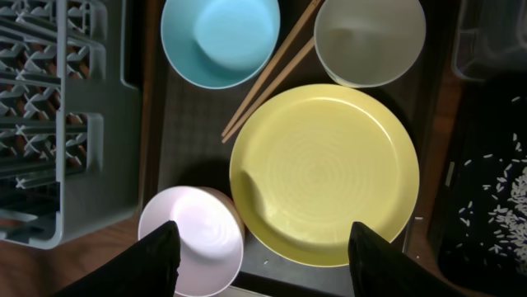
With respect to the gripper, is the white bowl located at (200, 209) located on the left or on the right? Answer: left
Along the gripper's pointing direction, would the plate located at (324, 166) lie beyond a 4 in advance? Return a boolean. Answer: true
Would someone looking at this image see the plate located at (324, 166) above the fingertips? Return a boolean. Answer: true
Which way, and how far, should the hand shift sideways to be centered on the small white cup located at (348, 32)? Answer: 3.3 in right
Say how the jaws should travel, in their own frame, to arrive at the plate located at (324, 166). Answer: 2.6 in right / 2.6 in down / 7.0 in forward
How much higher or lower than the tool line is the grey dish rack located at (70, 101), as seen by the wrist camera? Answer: 0.3 in up
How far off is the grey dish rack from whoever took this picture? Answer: about 9.5 in
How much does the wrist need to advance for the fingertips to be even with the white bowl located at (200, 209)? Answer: about 7.3 in
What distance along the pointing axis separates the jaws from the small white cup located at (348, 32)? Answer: about 8.4 in
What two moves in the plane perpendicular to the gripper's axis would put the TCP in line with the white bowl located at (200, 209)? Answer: 2.9 in left / 5.0 in down
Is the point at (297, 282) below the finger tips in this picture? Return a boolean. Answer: true
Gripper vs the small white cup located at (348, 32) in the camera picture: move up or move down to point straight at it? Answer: up
